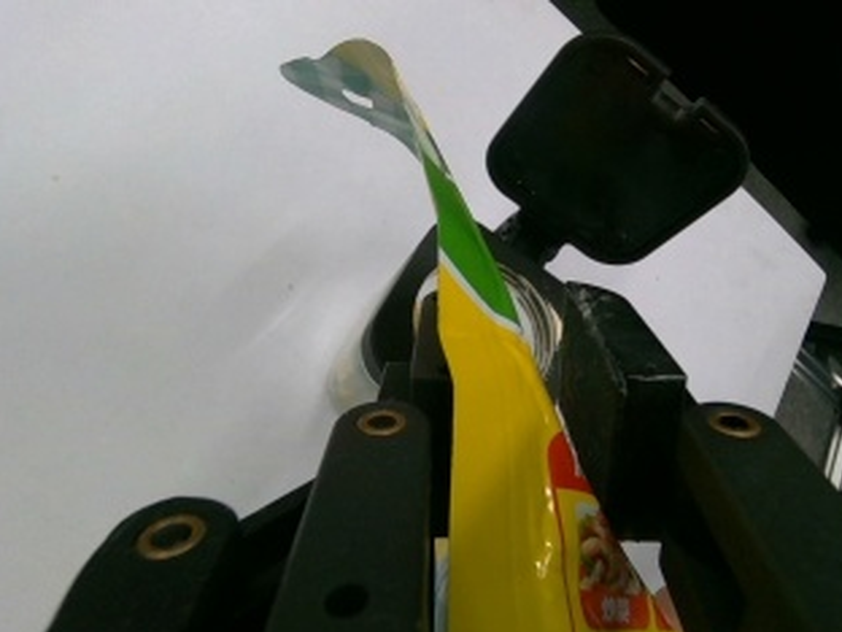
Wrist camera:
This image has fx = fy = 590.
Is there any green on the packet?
Yes, the packet has a green section.
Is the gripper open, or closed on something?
Closed on a packet
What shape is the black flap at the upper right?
Square with rounded corners
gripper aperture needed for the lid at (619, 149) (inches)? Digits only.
2.8
